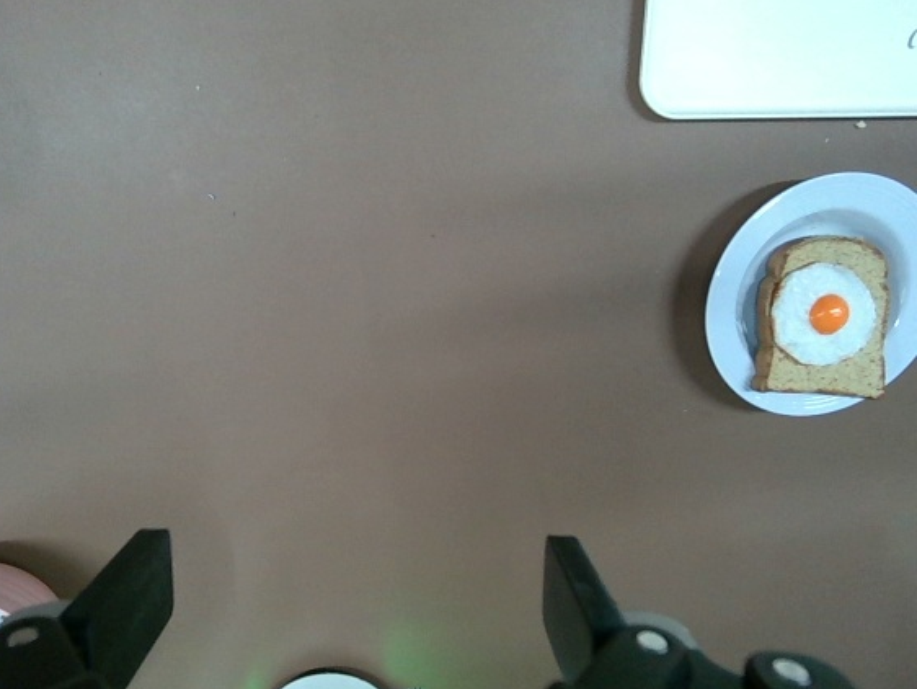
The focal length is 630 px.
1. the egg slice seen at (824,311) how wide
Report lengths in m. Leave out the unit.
0.092
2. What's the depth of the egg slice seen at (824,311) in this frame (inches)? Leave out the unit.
21.4
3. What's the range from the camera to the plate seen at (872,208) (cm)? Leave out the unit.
53.5
